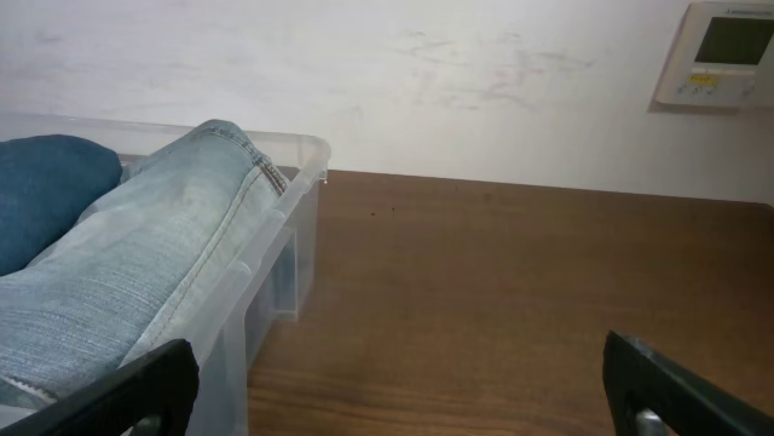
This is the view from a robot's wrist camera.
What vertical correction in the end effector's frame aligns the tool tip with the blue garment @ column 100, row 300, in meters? It's 0.040 m down in the gripper's frame.
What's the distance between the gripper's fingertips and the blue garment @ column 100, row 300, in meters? About 0.157 m straight-line.
